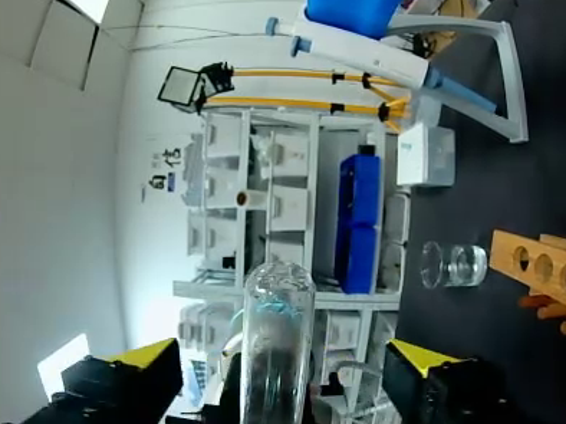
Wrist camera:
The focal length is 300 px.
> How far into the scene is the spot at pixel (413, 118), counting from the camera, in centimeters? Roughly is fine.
59
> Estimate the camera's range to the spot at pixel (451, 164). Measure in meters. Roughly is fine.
0.46
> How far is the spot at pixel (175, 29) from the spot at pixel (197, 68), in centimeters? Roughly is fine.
53
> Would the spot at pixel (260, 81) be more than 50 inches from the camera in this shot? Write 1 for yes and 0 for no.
1
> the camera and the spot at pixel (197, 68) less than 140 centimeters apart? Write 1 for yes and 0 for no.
0
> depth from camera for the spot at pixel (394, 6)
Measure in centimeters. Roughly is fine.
18
